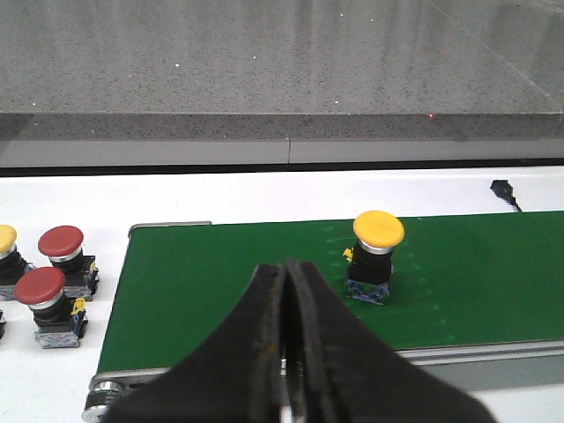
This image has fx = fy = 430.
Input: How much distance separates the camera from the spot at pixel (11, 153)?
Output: About 57.2 cm
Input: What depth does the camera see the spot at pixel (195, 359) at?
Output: About 6.9 cm
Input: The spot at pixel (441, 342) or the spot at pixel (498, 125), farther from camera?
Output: The spot at pixel (498, 125)
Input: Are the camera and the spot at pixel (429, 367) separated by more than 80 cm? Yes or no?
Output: No
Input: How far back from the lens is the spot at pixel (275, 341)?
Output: About 7.7 cm
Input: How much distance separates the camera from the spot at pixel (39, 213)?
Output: About 53.0 cm
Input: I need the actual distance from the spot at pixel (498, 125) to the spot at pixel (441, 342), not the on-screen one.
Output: About 37.4 cm
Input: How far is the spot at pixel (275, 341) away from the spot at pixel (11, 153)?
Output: About 61.4 cm
